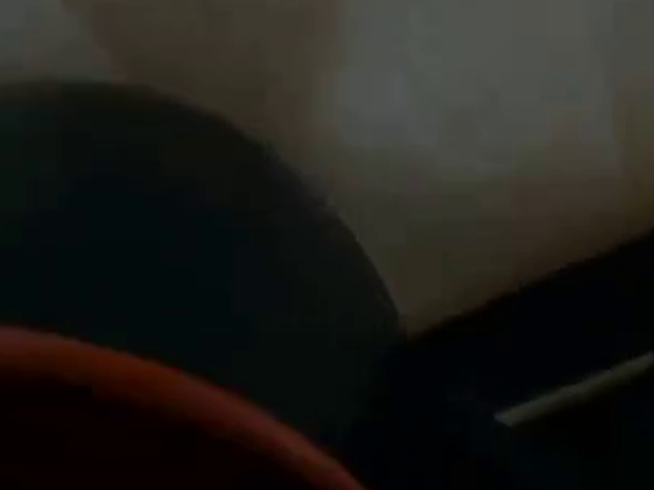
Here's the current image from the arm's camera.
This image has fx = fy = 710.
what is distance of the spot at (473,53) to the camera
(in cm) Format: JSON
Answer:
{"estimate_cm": 14.5}
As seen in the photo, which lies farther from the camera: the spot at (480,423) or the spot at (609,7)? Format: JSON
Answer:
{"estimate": "spot at (609,7)"}
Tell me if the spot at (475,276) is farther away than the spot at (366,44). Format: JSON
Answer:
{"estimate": true}
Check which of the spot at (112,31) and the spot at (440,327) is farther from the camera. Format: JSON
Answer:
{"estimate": "spot at (440,327)"}
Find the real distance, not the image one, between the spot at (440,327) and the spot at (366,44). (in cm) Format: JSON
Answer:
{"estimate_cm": 8.1}
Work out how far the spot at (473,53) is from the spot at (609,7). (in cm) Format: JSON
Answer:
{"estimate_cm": 2.8}
